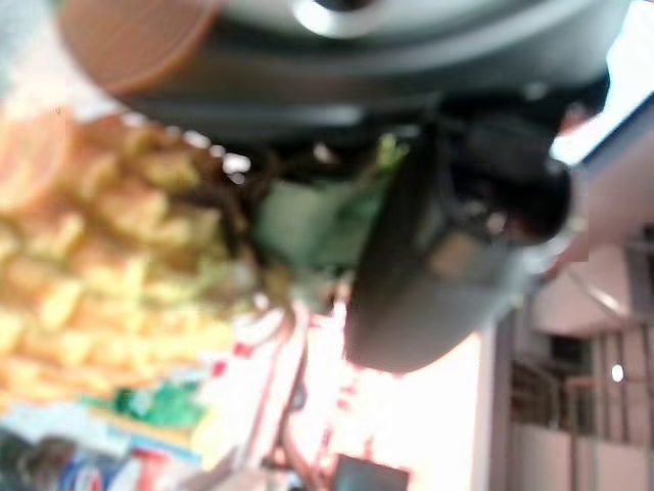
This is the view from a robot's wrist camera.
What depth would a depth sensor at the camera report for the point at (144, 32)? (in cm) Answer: about 7.0 centimetres
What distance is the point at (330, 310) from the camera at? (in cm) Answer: about 10.5 centimetres
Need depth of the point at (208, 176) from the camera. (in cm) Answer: about 9.0 centimetres
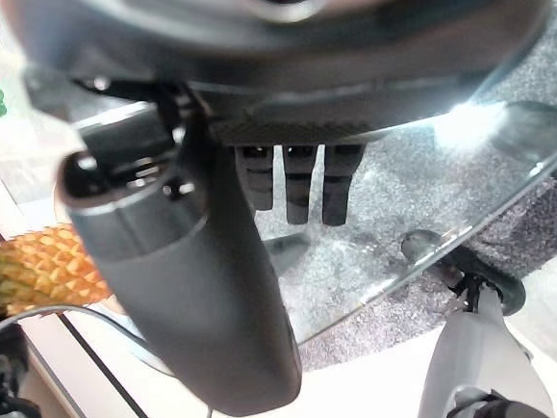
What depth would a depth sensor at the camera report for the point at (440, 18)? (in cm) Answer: about 4.7 centimetres
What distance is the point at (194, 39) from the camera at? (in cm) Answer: about 4.7 centimetres
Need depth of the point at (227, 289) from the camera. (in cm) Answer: about 6.5 centimetres
